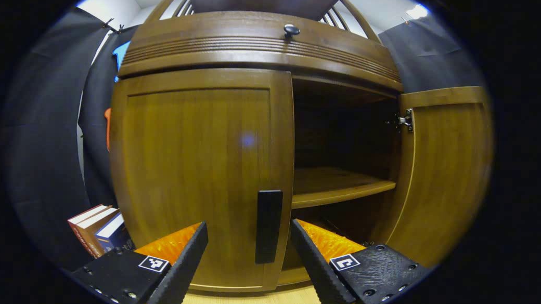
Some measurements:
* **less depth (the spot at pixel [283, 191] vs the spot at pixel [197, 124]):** The spot at pixel [197, 124]
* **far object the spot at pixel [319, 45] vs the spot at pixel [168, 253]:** The spot at pixel [319, 45]
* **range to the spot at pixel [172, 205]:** 192 mm
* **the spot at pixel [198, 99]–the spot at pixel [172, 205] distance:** 168 mm
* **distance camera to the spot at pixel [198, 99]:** 186 mm
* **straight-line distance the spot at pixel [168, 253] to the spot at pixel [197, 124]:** 165 mm
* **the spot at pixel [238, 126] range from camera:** 201 mm
